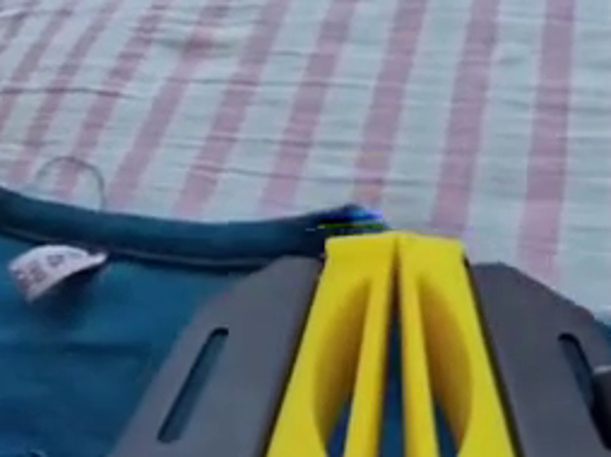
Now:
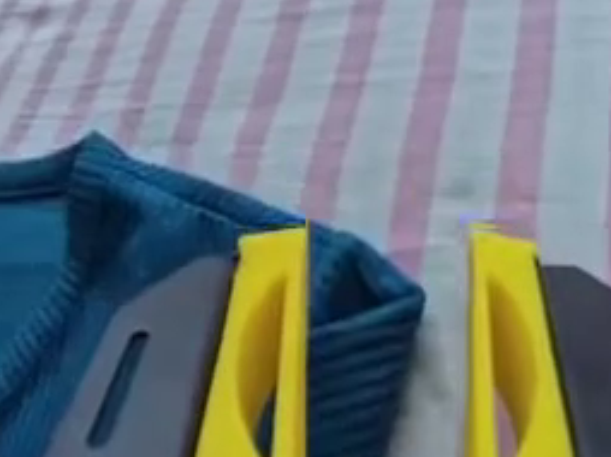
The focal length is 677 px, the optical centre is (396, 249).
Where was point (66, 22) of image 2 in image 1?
[241, 63]
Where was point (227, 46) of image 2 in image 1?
[480, 129]
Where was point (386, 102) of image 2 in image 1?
out of view
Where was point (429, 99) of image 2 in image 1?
out of view
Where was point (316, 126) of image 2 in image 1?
out of view
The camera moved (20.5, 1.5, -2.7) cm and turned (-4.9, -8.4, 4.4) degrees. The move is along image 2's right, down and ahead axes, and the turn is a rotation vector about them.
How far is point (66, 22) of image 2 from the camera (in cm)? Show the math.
In image 1: (241, 63)
Lens distortion: too large to triangulate
Depth ~ 47.6 cm
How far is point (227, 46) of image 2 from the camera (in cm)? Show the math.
In image 1: (480, 129)
Lens distortion: too large to triangulate
Depth ~ 40.5 cm
